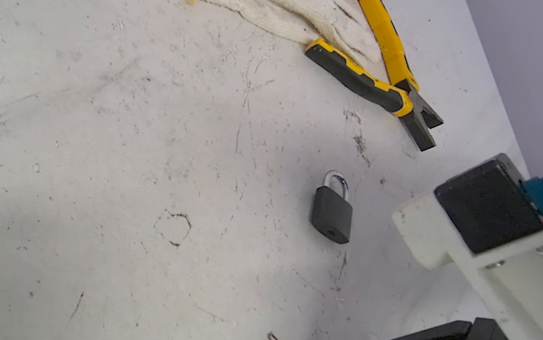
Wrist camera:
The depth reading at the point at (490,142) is 59.8 centimeters.
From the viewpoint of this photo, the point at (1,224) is 16.0 centimeters away.
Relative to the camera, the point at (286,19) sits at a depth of 36.7 centimeters.
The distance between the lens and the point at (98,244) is 19.2 centimeters.
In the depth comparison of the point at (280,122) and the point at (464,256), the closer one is the point at (464,256).
